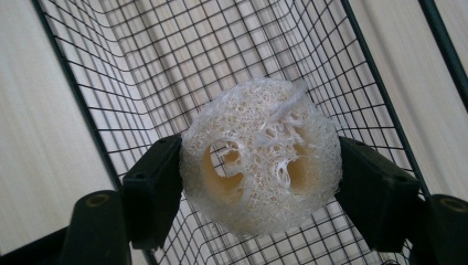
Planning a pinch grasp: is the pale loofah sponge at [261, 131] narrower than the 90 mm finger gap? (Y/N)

Y

